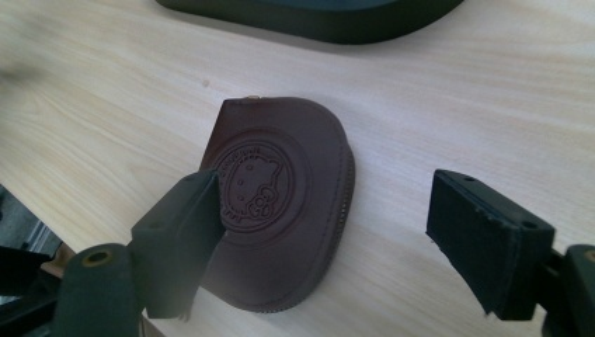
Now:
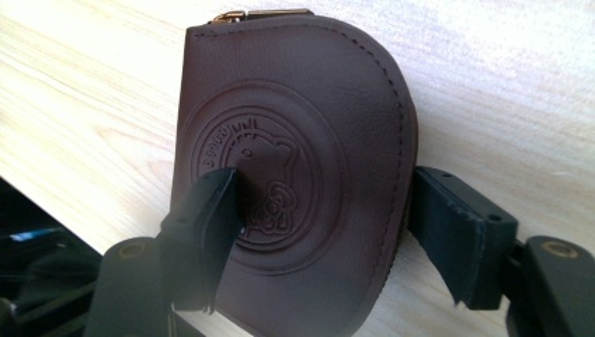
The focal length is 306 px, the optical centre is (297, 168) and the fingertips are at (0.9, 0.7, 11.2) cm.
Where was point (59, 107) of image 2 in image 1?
[104, 150]
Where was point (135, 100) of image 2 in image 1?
[169, 148]
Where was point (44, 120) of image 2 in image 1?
[86, 159]
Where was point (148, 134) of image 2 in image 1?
[171, 170]
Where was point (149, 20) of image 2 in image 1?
[196, 101]
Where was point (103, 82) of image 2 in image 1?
[147, 135]
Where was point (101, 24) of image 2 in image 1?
[160, 100]
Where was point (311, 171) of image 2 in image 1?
[288, 177]
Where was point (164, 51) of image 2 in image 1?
[201, 119]
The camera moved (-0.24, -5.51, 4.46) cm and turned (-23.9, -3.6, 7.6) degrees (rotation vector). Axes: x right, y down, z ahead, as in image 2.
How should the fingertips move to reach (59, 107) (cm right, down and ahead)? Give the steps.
Match in image 1: (104, 150)
Lens distortion: small
Corrected for the turn = (104, 150) rotated by (23.9, 3.6, -7.6) degrees = (103, 42)
Disparity in y = 42 − 107 = -65 px
Pixels from centre = 42 − 168 = -126 px
Depth = (focal length × move down − pixels from centre × move ahead) ÷ disparity = (306 × (-5.51) − (-126) × 4.46) ÷ (-65) = (-1686.06 − (-561.96)) ÷ (-65) = -1124.1 ÷ (-65) = 17.3 cm
Right of the camera ≈ -13.6 cm
Down from the camera ≈ -3.5 cm
Offset = (right, down, depth) − fingertips = (-13.6, -3.5, 17.3) − (0.9, 0.7, 11.2) = (-14.5, -4.2, 6.1) cm
Between the fingers? no
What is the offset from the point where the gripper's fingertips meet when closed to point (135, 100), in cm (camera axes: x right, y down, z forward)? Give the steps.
Match in image 1: (169, 148)
Lens distortion: small
Corrected for the turn = (169, 148) rotated by (23.9, 3.6, -7.6) degrees = (168, 29)
Disparity in y = 29 − 100 = -71 px
Pixels from centre = 29 − 168 = -139 px
Depth = (focal length × move down − pixels from centre × move ahead) ÷ disparity = (306 × (-5.51) − (-139) × 4.46) ÷ (-71) = (-1686.06 − (-619.94)) ÷ (-71) = -1066.12 ÷ (-71) = 15.0 cm
Right of the camera = (x − centre x) × depth ÷ focal length = (135 − 297) × 15.0 ÷ 306 = -7.9 cm
Down from the camera = (y − centre y) × depth ÷ focal length = (100 − 168) × 15.0 ÷ 306 = -3.3 cm
Offset = (right, down, depth) − fingertips = (-7.9, -3.3, 15.0) − (0.9, 0.7, 11.2) = (-8.8, -4.0, 3.8) cm
Between the fingers? no
